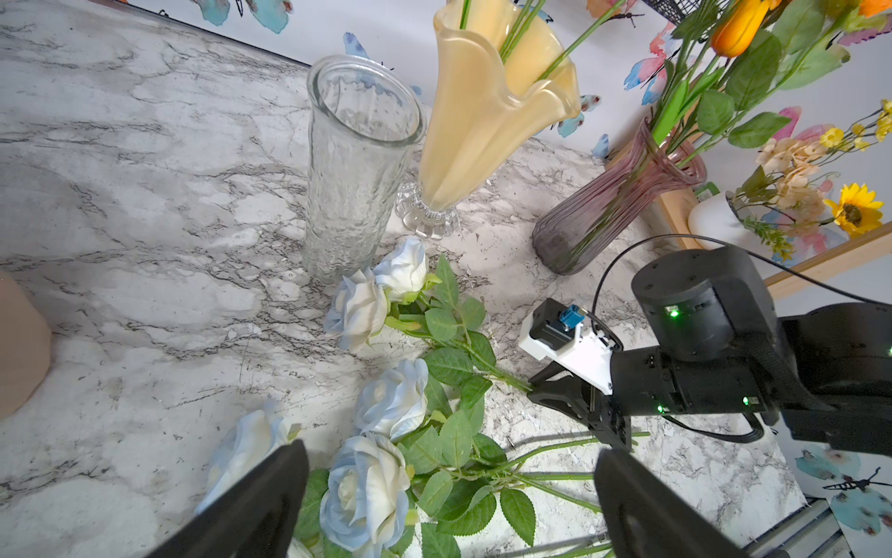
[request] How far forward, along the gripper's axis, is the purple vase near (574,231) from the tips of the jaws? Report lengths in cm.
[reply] about 34.6 cm
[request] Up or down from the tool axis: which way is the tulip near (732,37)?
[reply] up
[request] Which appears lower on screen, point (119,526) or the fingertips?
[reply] point (119,526)
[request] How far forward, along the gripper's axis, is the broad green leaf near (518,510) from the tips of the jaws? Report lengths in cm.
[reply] about 11.2 cm
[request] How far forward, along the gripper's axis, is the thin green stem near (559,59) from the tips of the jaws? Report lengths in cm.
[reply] about 29.2 cm
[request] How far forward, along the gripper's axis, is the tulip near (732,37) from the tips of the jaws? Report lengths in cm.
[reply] about 31.6 cm
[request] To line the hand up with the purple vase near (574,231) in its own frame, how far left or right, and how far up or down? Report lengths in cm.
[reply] right by 16.9 cm, then down by 4.4 cm
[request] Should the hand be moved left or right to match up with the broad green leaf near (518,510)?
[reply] right
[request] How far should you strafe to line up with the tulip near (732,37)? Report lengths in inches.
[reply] right by 11.0 in
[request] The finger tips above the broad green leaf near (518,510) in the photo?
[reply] yes
